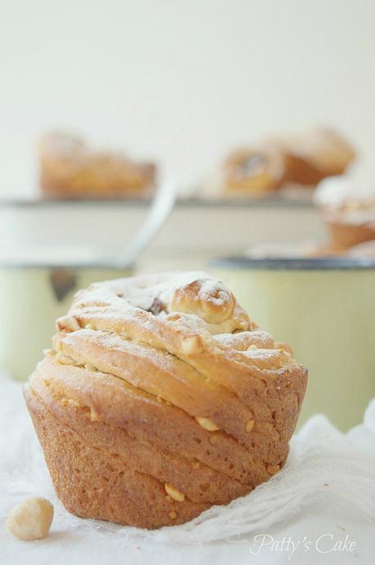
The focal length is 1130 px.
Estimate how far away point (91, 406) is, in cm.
32.2
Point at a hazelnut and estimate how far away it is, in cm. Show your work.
Pixel: (30, 519)
Edge pixels: (9, 531), (52, 506)
Size in the image = sqrt((52 - 9)^2 + (531 - 506)^2) = 50 px
True size ≈ 1.4 cm
Depth = focal length * true size / size in the image = 1130 * 1.4 / 50 = 31.6 cm
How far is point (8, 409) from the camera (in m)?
0.42
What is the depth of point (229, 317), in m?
0.34
